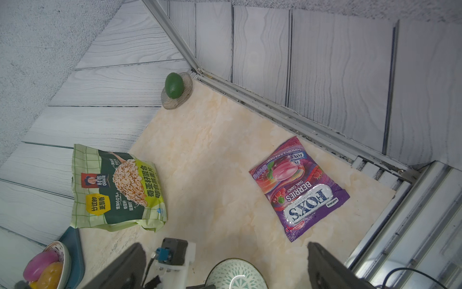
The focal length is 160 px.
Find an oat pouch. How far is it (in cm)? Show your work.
Position in the image: (116, 185)
Opposite edges: (118, 229), (120, 152)
Span in the image = sqrt((120 - 118)^2 + (229 - 152)^2) = 77 px
Real span ≈ 19.3 cm
Distance = focal length * real span / span in the image = 160 * 19.3 / 77 = 40.1 cm
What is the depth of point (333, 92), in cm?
31.0
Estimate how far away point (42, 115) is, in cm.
46.7
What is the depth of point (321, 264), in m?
0.08
